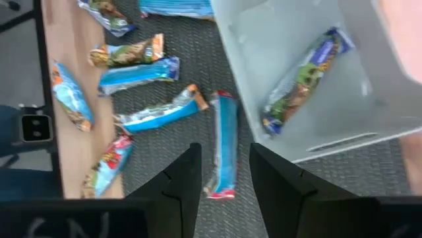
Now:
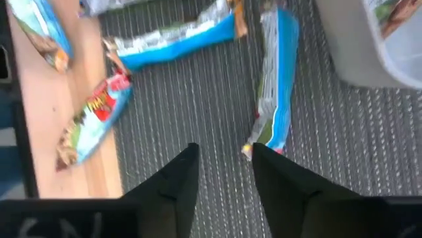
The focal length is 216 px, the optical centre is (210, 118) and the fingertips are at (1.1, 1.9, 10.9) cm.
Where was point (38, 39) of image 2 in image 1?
[71, 113]
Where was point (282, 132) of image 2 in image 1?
[226, 180]
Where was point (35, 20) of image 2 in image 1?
[70, 101]
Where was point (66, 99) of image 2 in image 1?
[88, 152]
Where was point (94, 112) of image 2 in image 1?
[106, 163]
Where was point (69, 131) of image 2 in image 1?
[90, 176]
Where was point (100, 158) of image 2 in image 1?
[111, 195]
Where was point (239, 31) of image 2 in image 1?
[201, 107]
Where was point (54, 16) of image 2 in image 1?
[82, 96]
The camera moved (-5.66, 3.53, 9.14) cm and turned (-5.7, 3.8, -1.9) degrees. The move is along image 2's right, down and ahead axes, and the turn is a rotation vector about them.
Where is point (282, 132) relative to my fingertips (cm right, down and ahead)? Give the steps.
Same point in image 1: (226, 180)
Lens distortion: small
Corrected for the turn = (226, 180) rotated by (5.7, -3.8, 1.9) degrees = (210, 157)
Parallax in x = 210 - 282 = -72 px
Pixels from centre = 210 - 210 = 0 px
Depth = (focal length * move right - pixels from centre * move ahead) / parallax = (216 * (-5.66) - 0 * 9.14) / (-72) = (-1222.56 - 0) / (-72) = -1222.56 / (-72) = 17.0 cm
Right of the camera = (x - centre x) * depth / focal length = (282 - 210) * 17.0 / 216 = 5.7 cm
Down from the camera = (y - centre y) * depth / focal length = (132 - 118) * 17.0 / 216 = 1.1 cm
From the fingertips = (right, down, depth) - fingertips = (5.7, 1.1, 17.0) - (1.1, 1.9, 10.9) = (4.6, -0.8, 6.1) cm
Between the fingers? no
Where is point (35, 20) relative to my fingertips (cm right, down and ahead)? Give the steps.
Same point in image 1: (70, 101)
Lens distortion: small
Corrected for the turn = (70, 101) rotated by (5.7, -3.8, 1.9) degrees = (48, 73)
Parallax in y = 73 - 20 = 53 px
Pixels from centre = 73 - 118 = -45 px
Depth = (focal length * move down - pixels from centre * move ahead) / parallax = (216 * 3.53 - (-45) * 9.14) / 53 = (762.48 - (-411.3)) / 53 = 1173.78 / 53 = 22.1 cm
Right of the camera ≈ -18.2 cm
Down from the camera ≈ -10.1 cm
From the fingertips = (right, down, depth) - fingertips = (-18.2, -10.1, 22.1) - (1.1, 1.9, 10.9) = (-19.3, -12.0, 11.2) cm
Between the fingers? no
